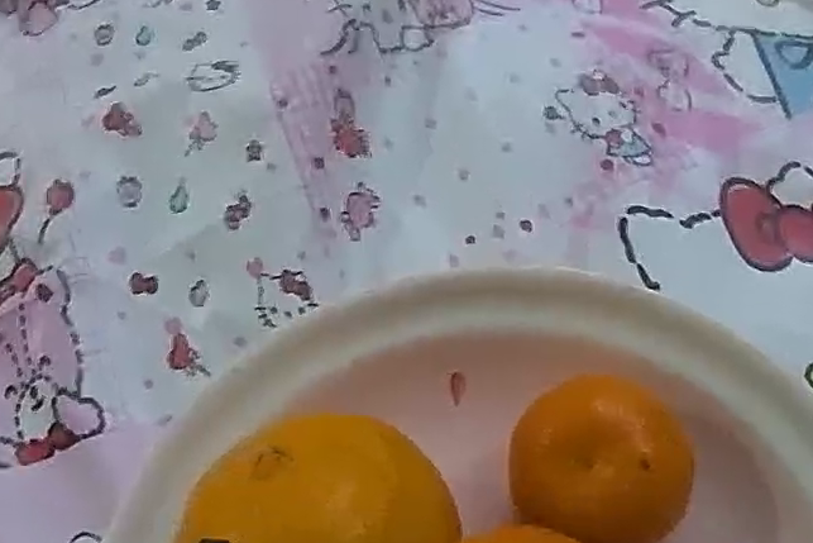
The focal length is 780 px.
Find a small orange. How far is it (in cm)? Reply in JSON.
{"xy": [601, 466], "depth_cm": 16.7}
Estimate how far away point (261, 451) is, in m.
0.158
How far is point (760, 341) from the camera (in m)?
0.201
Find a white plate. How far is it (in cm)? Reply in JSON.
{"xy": [446, 358], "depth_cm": 20.1}
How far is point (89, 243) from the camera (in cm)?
21.1
